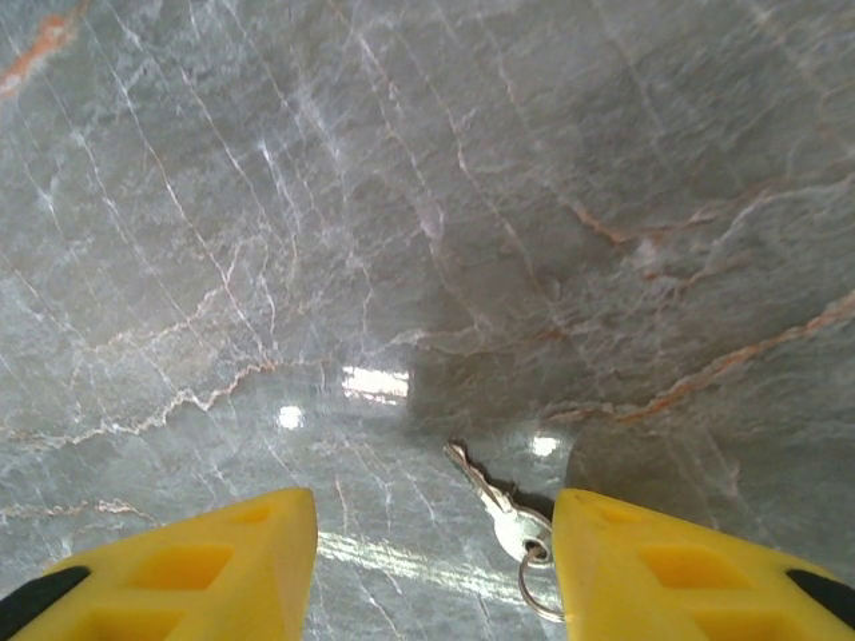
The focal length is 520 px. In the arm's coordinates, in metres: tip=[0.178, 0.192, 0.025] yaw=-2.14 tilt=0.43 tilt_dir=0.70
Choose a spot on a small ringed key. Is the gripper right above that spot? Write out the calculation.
Small ringed key: pixel (505, 514)
Spot straight below the gripper: (459, 474)
Gap right in the picture ≈ 0.010 m
Gap up in the picture ≈ -0.007 m
Picture right, in the arm's axes = (cos(yaw), sin(yaw)) = (cos(-2.14), sin(-2.14)) = (-0.539, -0.842)
Picture up, in the arm's axes = (-sin(yaw), cos(yaw)) = (0.842, -0.539)
Move = gap right · picture right + gap up · picture up = 0.010 · (-0.539, -0.842) + (-0.007) · (0.842, -0.539) = (-0.011, -0.005) m
Target = tip + move = (0.178, 0.192) + (-0.011, -0.005) = (0.167, 0.187) m
Length of the move = √((-0.011)² + (-0.005)²) = 0.012 m
Lined up (within 0.02 m)? 0.012 < 0.02, so yes
